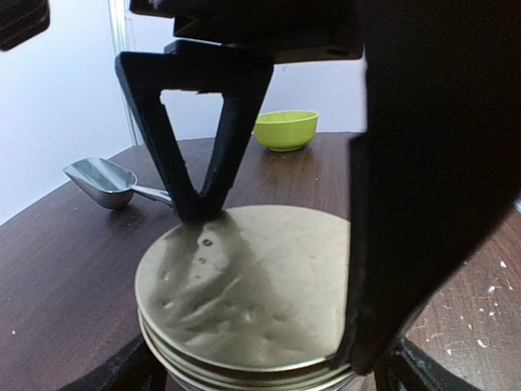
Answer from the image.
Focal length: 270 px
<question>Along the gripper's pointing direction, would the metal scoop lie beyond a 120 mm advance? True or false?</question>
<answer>True</answer>
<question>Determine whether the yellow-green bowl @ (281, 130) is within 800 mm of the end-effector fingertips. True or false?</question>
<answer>True</answer>
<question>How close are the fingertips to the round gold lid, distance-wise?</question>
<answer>37 mm</answer>
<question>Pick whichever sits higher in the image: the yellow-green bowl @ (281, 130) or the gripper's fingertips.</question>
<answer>The yellow-green bowl @ (281, 130)</answer>
